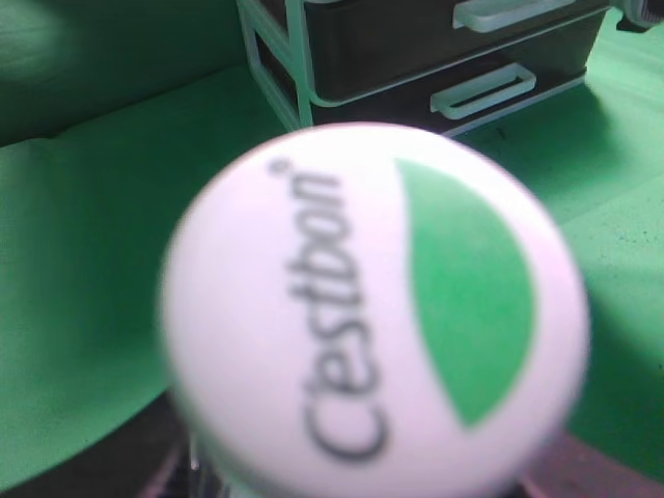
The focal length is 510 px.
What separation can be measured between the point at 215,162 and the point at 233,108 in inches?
3.57

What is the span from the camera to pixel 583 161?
1.691ft

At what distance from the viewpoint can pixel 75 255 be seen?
47.7 cm

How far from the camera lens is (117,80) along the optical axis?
0.59m

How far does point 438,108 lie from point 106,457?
474mm

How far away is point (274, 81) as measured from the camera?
58.6cm

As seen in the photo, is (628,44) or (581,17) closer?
(581,17)

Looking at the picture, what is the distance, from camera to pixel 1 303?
0.45 meters

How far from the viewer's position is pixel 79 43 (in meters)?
0.54

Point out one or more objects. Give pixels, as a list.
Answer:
- water bottle (372,310)

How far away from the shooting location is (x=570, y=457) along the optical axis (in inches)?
2.74

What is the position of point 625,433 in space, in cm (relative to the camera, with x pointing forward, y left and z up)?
(35.4, -20.2, -13.9)

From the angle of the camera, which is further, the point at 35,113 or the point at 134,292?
the point at 35,113

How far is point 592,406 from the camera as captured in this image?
0.37 metres

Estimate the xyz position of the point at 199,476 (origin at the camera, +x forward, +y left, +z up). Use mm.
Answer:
(65, 17, -31)

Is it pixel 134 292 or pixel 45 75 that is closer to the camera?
pixel 134 292

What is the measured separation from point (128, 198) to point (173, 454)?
0.49 meters
